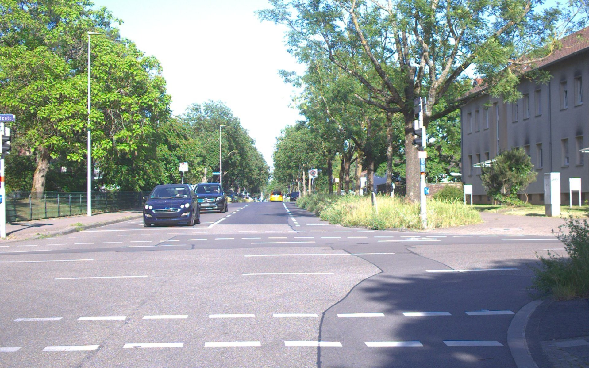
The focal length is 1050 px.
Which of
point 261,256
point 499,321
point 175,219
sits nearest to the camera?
point 499,321

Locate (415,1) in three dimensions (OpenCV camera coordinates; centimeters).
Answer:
(430, -622, 3675)

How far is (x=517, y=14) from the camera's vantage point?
32.7 m

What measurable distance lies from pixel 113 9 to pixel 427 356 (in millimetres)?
47963

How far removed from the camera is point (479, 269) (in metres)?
17.2

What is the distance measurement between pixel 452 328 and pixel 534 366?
2.06m

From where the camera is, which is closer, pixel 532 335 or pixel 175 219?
pixel 532 335

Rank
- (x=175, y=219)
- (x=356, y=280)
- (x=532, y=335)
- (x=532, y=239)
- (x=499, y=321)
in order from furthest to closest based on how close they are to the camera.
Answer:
(x=175, y=219) > (x=532, y=239) > (x=356, y=280) > (x=499, y=321) > (x=532, y=335)

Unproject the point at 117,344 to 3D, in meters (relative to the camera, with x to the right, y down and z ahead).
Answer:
(-1.61, 1.49, 9.65)

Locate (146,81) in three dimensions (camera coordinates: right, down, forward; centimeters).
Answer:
(-709, -478, 5099)

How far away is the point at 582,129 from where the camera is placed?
4965 centimetres

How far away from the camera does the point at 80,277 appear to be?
55.0ft

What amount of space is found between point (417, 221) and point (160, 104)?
83.1 feet

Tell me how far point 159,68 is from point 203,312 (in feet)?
132

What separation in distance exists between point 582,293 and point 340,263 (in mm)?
7001

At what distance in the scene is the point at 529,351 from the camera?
9259 millimetres

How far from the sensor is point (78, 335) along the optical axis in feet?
33.5

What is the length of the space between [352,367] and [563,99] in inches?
1819

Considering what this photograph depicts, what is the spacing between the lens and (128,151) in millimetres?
59381

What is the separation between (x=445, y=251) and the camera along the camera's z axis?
2092 cm

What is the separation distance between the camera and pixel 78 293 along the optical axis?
562 inches

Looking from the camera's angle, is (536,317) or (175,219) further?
(175,219)
